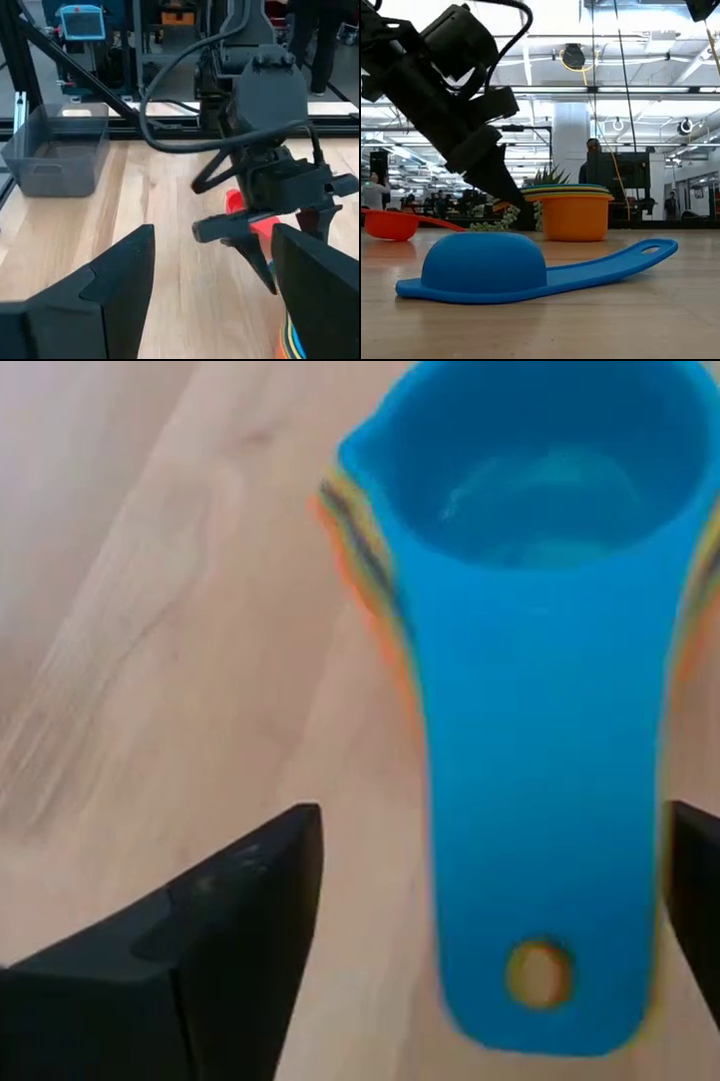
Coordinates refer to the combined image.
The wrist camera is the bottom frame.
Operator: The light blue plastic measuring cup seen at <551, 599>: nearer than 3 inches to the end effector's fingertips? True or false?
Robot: True.
